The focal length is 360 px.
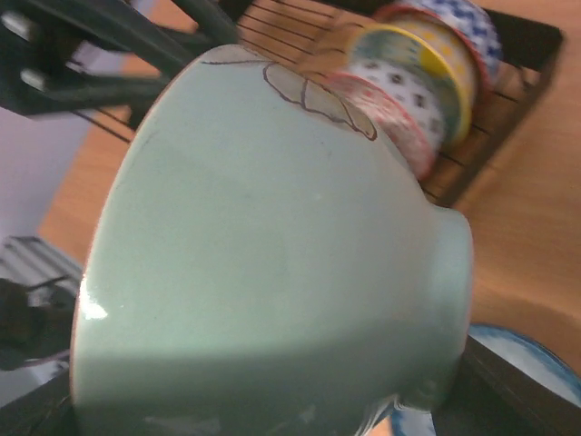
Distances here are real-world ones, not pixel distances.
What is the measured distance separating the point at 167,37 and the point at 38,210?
72.6cm

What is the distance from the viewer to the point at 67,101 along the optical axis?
0.141 meters

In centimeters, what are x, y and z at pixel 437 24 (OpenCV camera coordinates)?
(10.7, -13.7, 25.3)

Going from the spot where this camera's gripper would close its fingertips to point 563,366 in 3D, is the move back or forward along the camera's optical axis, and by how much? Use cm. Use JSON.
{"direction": "forward", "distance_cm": 11.3}

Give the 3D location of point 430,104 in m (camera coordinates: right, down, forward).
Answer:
(0.103, -0.080, 0.256)

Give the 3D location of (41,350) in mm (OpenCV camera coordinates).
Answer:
(-291, 159, 417)

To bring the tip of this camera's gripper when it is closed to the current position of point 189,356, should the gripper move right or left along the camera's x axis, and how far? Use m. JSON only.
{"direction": "left", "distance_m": 0.017}

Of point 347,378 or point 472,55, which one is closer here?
point 347,378

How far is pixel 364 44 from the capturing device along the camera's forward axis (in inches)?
11.62

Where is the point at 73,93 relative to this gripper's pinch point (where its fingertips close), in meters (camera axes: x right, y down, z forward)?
(-0.085, -0.082, 0.044)

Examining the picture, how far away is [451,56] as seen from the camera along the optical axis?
24.7cm

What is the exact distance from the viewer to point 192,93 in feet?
0.227

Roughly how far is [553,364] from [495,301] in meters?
0.072

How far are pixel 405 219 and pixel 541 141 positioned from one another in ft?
0.986

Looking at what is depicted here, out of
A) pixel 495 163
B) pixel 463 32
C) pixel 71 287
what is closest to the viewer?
pixel 463 32

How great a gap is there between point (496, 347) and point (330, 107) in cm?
24.0

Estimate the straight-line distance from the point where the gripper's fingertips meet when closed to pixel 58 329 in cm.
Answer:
45.3

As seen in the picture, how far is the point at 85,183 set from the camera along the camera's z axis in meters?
0.605

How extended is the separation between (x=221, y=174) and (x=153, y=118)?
0.054ft

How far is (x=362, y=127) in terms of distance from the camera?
82 millimetres

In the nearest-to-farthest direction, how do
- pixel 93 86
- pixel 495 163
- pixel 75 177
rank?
pixel 93 86 < pixel 495 163 < pixel 75 177

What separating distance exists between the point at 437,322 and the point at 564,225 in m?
0.268

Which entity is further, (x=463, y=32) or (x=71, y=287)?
(x=71, y=287)

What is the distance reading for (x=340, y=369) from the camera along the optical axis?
0.065 metres

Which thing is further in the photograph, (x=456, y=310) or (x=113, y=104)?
(x=113, y=104)

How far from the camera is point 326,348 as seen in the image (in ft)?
0.210

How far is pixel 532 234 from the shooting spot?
0.927 ft
